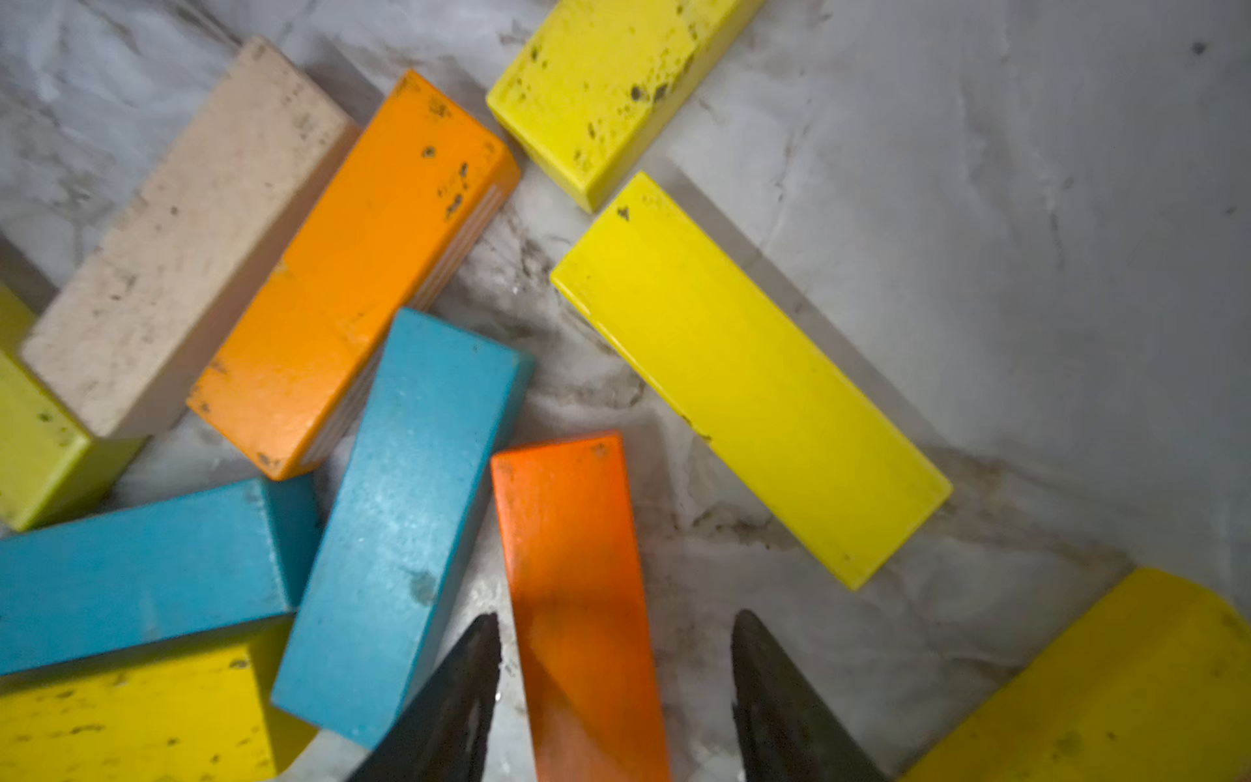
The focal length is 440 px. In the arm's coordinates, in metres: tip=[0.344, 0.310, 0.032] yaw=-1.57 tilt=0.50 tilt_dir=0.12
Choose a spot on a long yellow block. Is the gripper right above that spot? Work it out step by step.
Long yellow block: at (744, 379)
Where the gripper would land: (619, 638)
Offset right in the image ≈ 0.026 m
Offset up in the image ≈ 0.053 m
Image right, in the arm's axes = (cos(yaw), sin(yaw)) = (cos(-1.57), sin(-1.57)) = (0.001, -1.000)
Image up, in the arm's axes = (-sin(yaw), cos(yaw)) = (1.000, 0.001)
Move = offset right × image right + offset up × image up = 0.026 × (0.001, -1.000) + 0.053 × (1.000, 0.001) = (0.053, -0.026) m
Goal = tip + move = (0.344, 0.310) + (0.053, -0.026) = (0.397, 0.284) m
Distance to move = √(0.053² + (-0.026)²) = 0.059 m
Lined up (within 0.02 m)? 0.059 ≥ 0.02, so no
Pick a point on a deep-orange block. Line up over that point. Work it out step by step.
Deep-orange block: at (576, 576)
Where the gripper would land: (619, 638)
Offset right in the image ≈ -0.008 m
Offset up in the image ≈ 0.014 m
Image right, in the arm's axes = (cos(yaw), sin(yaw)) = (cos(-1.57), sin(-1.57)) = (0.001, -1.000)
Image up, in the arm's axes = (-sin(yaw), cos(yaw)) = (1.000, 0.001)
Move = offset right × image right + offset up × image up = -0.008 × (0.001, -1.000) + 0.014 × (1.000, 0.001) = (0.014, 0.008) m
Goal = tip + move = (0.344, 0.310) + (0.014, 0.008) = (0.358, 0.318) m
Distance to move = √(0.014² + 0.008²) = 0.016 m
Lined up to begin with (within 0.02 m)? 0.016 < 0.02, so yes
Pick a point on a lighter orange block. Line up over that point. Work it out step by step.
Lighter orange block: at (352, 272)
Where the gripper would land: (619, 638)
Offset right in the image ≈ -0.058 m
Offset up in the image ≈ 0.073 m
Image right, in the arm's axes = (cos(yaw), sin(yaw)) = (cos(-1.57), sin(-1.57)) = (0.001, -1.000)
Image up, in the arm's axes = (-sin(yaw), cos(yaw)) = (1.000, 0.001)
Move = offset right × image right + offset up × image up = -0.058 × (0.001, -1.000) + 0.073 × (1.000, 0.001) = (0.073, 0.058) m
Goal = tip + move = (0.344, 0.310) + (0.073, 0.058) = (0.417, 0.368) m
Distance to move = √(0.073² + 0.058²) = 0.093 m
Lined up to begin with (within 0.02 m)? 0.093 ≥ 0.02, so no
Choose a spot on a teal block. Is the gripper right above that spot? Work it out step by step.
Teal block: at (406, 516)
Where the gripper would land: (619, 638)
Offset right in the image ≈ -0.046 m
Offset up in the image ≈ 0.024 m
Image right, in the arm's axes = (cos(yaw), sin(yaw)) = (cos(-1.57), sin(-1.57)) = (0.001, -1.000)
Image up, in the arm's axes = (-sin(yaw), cos(yaw)) = (1.000, 0.001)
Move = offset right × image right + offset up × image up = -0.046 × (0.001, -1.000) + 0.024 × (1.000, 0.001) = (0.024, 0.046) m
Goal = tip + move = (0.344, 0.310) + (0.024, 0.046) = (0.368, 0.356) m
Distance to move = √(0.024² + 0.046²) = 0.052 m
Lined up (within 0.02 m)? 0.052 ≥ 0.02, so no
